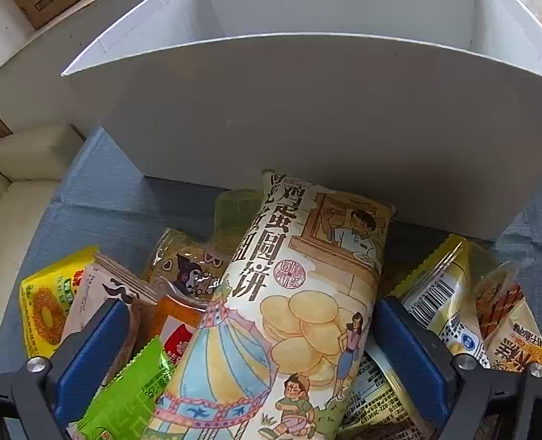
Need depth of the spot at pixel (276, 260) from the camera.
10.3 cm
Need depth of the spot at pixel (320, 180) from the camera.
16.5 cm
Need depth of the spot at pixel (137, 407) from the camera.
10.6 cm
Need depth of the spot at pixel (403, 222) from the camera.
17.3 cm
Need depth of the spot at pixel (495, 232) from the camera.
14.3 cm
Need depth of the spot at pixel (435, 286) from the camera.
10.0 cm
